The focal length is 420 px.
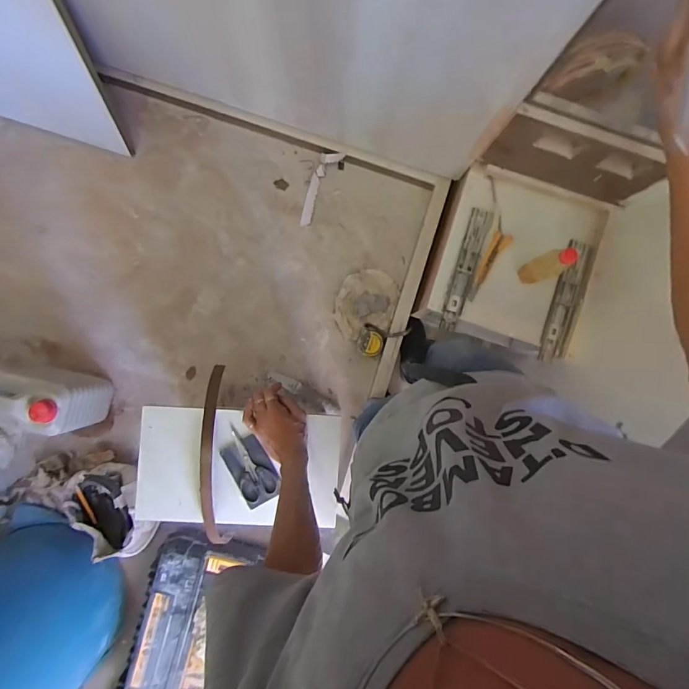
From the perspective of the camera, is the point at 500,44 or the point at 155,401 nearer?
the point at 500,44

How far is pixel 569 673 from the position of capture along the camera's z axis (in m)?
0.16

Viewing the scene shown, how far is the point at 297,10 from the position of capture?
0.69 m

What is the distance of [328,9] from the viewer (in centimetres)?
66.0

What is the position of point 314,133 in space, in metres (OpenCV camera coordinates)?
(-0.073, -0.509, 1.019)

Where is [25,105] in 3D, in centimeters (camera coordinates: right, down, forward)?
(-79.3, -59.6, 104.9)

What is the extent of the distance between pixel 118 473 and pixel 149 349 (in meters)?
0.30

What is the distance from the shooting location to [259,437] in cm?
73.0

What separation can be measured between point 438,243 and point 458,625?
0.97 m

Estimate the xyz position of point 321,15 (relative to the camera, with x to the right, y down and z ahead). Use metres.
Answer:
(-0.037, -0.528, 0.677)

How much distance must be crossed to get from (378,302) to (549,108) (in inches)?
21.00

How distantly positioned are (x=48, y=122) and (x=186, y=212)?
0.42 m

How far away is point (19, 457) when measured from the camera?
1.09m

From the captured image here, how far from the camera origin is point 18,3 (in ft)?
3.25

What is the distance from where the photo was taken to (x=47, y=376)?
1.08m

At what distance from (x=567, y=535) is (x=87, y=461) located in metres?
1.18

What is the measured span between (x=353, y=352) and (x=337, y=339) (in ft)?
0.17

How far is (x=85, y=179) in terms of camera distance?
105.1 cm

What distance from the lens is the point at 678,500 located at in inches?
8.52

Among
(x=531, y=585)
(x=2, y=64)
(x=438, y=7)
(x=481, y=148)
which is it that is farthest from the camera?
(x=2, y=64)

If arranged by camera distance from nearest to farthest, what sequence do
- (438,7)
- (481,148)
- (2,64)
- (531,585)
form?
(531,585) → (438,7) → (481,148) → (2,64)

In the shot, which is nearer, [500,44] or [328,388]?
[500,44]
